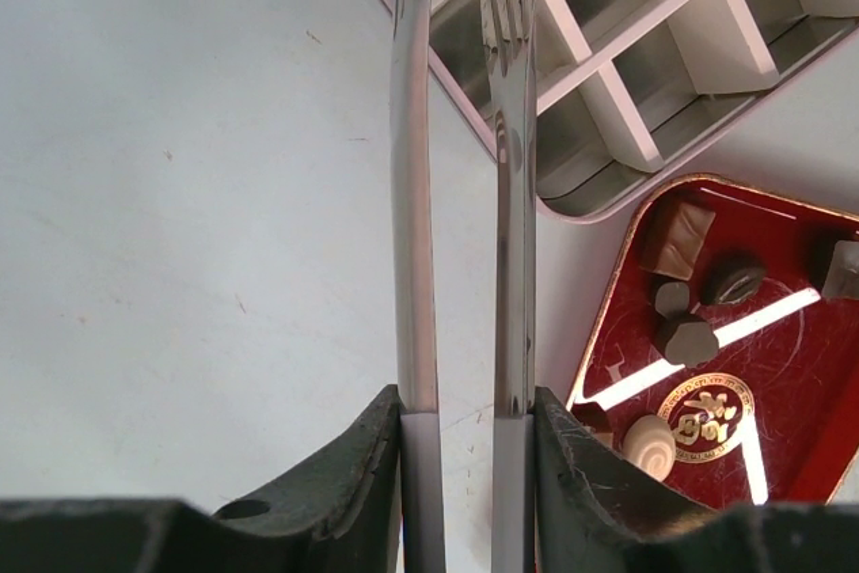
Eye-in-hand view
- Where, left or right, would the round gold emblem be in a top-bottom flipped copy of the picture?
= right
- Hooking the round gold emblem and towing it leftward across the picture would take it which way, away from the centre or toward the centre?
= toward the centre
